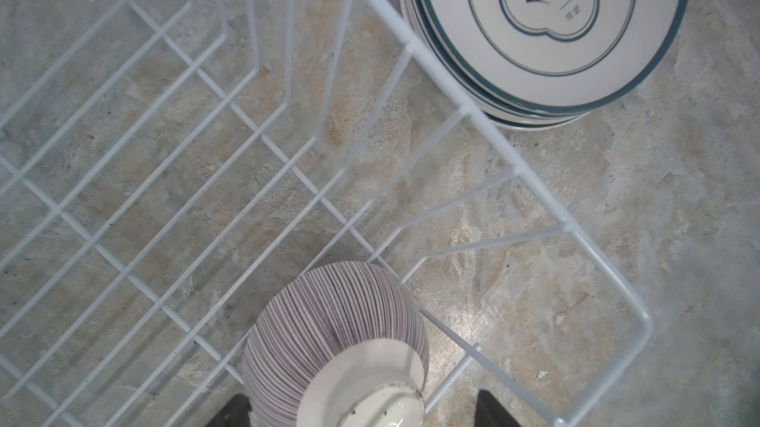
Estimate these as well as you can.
Q1. Does the ray from the fingers go within 0.008 metres of the small round purple-striped bowl seen at (x=334, y=363)? Return a boolean.
A1. false

Q2. Along the direction of approach, how far does the small round purple-striped bowl seen at (x=334, y=363) lie ahead of the tips in meters?
A2. approximately 0.033 metres

